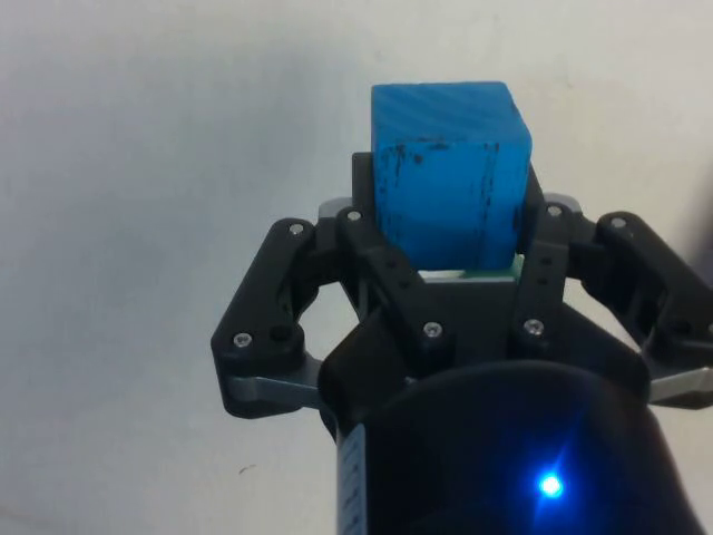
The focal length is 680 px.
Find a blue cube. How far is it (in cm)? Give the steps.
Position in the image: (450, 171)
Edge pixels: (374, 177), (527, 177)
Apparent size = 527 - 374 = 153 px
Actual size ~ 4.1 cm
Depth = focal length * actual size / apparent size = 680 * 4.1 / 153 = 18.2 cm
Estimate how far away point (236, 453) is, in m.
0.526
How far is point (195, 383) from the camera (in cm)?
48.2
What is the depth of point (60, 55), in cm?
34.6
